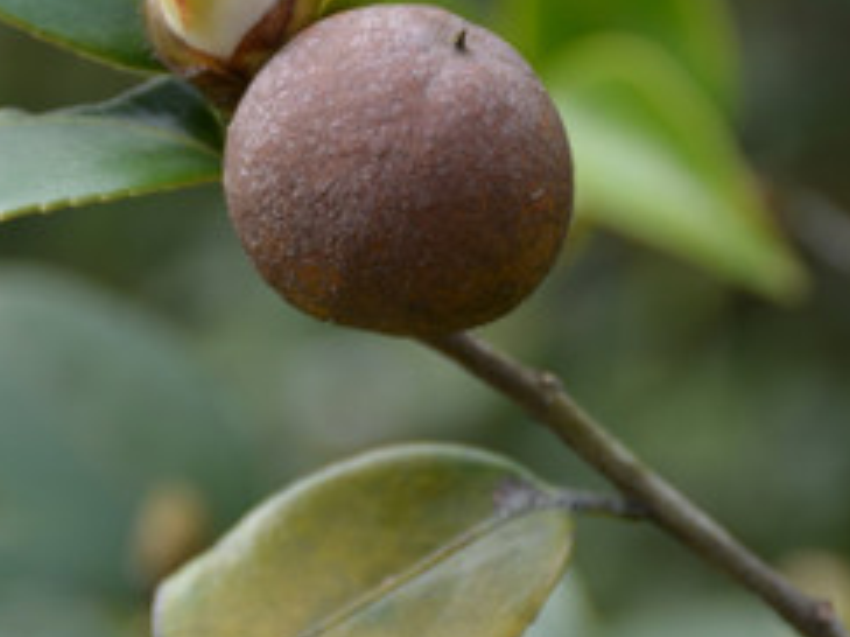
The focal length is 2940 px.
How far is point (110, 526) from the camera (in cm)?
38.1
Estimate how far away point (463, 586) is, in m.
0.26
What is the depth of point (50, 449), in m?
0.38
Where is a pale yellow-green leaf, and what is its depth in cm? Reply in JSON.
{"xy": [355, 610], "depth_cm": 25.9}
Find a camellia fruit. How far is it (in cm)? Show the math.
Position in the image: (400, 173)
Edge pixels: (236, 113), (564, 232)
Size in the image = √((564 - 236)² + (232 - 113)²) = 349 px
Physical size ≈ 2.8 cm
Distance = focal length · physical size / size in the image = 2940 · 2.8 / 349 = 23.6 cm
